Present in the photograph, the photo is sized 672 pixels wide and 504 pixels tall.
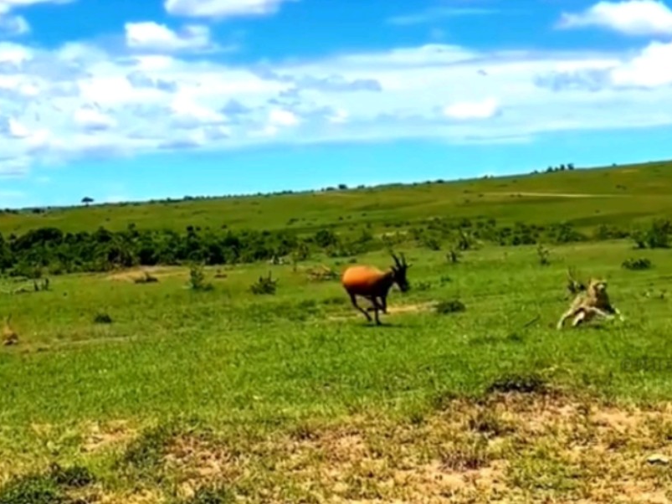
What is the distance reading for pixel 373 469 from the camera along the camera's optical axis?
40.7 ft

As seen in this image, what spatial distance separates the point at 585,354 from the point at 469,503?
8297mm

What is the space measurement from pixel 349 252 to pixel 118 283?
13882mm

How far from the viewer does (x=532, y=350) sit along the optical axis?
1974 cm

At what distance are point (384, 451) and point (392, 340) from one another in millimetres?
9337

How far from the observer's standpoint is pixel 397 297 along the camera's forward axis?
3234 centimetres

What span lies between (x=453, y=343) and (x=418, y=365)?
249 centimetres

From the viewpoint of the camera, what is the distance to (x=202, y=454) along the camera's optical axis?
13.4 meters

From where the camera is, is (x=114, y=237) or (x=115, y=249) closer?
(x=115, y=249)

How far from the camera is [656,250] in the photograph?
41.7m

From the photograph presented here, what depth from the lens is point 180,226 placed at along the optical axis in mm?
78903

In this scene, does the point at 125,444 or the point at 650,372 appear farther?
the point at 650,372

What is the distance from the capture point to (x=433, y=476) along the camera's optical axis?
12104 millimetres

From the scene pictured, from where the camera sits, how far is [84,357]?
2320 centimetres

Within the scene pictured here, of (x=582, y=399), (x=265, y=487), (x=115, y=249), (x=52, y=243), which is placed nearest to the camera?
(x=265, y=487)

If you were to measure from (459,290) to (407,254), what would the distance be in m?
14.3

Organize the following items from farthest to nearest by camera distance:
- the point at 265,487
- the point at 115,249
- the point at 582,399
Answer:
the point at 115,249, the point at 582,399, the point at 265,487

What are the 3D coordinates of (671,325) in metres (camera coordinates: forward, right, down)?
(22.07, 6.31, 1.38)

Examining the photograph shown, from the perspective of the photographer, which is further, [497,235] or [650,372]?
[497,235]

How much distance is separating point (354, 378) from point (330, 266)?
24.9m

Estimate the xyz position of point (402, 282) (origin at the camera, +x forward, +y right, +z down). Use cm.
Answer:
(2690, 152, 70)

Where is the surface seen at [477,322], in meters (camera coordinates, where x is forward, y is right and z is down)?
(24.52, 2.96, 1.48)

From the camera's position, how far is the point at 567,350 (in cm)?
1947
